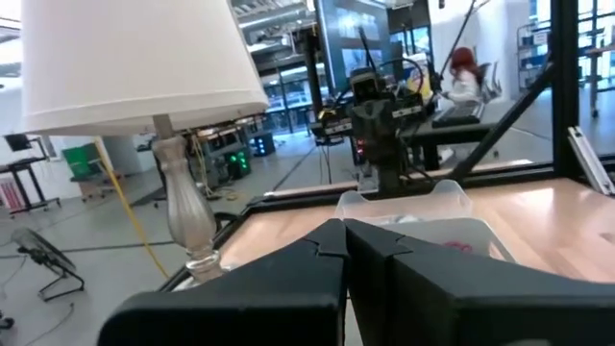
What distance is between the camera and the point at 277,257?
0.220 ft

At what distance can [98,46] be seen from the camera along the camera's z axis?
268 millimetres

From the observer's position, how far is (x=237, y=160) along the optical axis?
4546mm

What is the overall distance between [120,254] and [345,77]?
286.6cm

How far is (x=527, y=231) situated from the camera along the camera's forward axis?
1.621 ft

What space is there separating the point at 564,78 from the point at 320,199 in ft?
1.905

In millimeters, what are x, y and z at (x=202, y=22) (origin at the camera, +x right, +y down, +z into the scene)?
(-107, -153, 307)

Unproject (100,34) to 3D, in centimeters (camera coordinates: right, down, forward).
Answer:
(-18.3, -12.4, 26.9)

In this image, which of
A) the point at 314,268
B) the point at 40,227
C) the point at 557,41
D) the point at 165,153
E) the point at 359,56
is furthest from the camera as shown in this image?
the point at 40,227

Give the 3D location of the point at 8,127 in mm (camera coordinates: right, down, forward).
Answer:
(-4576, -744, 4670)

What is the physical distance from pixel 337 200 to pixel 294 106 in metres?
4.285

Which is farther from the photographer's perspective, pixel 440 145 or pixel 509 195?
pixel 440 145

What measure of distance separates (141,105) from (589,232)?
2.007 feet

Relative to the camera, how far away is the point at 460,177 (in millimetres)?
724

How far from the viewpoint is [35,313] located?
88.30 inches

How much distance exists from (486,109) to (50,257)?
3.223 metres

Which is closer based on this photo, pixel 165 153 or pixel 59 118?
pixel 59 118

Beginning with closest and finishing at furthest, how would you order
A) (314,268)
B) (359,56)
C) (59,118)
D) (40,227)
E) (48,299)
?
(314,268) → (59,118) → (359,56) → (48,299) → (40,227)

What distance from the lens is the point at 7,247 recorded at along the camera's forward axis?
3653 millimetres

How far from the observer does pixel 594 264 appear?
39.0 cm

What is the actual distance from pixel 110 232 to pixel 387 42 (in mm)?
3631

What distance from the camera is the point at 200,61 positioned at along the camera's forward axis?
301 millimetres
